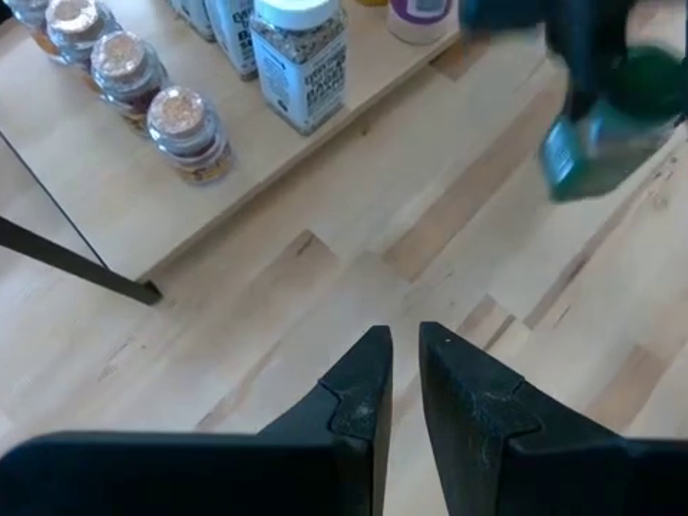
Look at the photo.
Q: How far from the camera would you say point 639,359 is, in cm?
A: 33.4 cm
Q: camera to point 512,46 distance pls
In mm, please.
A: 406 mm
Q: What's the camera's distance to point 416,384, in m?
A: 0.326 m
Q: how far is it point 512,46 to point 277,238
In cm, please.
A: 26.9 cm
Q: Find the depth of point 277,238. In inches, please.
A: 13.9 in
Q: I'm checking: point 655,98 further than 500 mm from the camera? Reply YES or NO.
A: NO
